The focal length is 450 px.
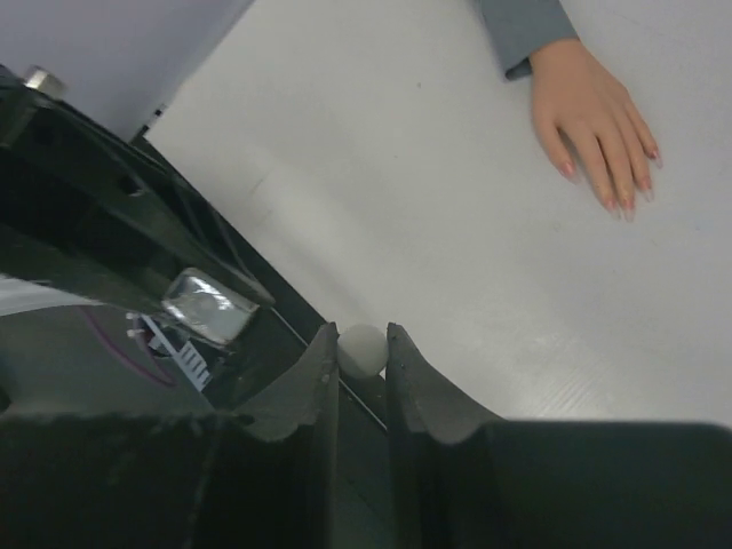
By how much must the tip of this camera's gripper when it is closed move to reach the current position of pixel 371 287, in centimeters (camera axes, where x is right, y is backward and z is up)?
(0.5, -33.5, 1.0)

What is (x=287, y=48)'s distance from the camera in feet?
1.92

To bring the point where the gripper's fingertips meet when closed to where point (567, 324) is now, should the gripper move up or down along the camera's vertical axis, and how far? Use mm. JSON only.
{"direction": "down", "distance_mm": 24}

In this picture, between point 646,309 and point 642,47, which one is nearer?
point 646,309

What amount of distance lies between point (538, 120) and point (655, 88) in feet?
0.39

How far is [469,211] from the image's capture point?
46.8 centimetres

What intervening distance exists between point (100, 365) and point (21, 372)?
13.9 centimetres

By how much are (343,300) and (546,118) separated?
0.909 ft

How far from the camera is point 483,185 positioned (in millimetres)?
469

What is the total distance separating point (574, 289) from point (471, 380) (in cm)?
13.0

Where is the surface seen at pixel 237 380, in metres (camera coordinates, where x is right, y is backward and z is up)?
(-0.148, -0.506, -0.114)

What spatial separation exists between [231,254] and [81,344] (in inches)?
19.27

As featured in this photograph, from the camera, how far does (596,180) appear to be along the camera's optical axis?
0.42 m

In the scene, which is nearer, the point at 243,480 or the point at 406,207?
the point at 243,480

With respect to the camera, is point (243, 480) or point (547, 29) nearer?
point (243, 480)

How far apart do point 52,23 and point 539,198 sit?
0.60 metres

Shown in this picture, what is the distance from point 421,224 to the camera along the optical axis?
1.578ft

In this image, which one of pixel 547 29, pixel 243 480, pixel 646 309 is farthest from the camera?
pixel 547 29

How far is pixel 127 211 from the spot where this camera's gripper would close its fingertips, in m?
0.12

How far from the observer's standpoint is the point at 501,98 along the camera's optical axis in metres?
0.48

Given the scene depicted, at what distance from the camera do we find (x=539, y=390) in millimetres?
414

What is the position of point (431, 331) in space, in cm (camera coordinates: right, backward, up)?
(6.6, -45.6, -5.2)

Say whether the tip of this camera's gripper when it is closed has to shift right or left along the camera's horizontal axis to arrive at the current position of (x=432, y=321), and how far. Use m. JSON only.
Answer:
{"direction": "right", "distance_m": 0.068}

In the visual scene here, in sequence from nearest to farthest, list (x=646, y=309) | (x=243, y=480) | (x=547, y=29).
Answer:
1. (x=243, y=480)
2. (x=646, y=309)
3. (x=547, y=29)

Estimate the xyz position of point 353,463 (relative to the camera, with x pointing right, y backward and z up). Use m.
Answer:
(-0.013, -0.450, -0.186)

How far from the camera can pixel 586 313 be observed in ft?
1.36

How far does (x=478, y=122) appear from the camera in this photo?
483 mm
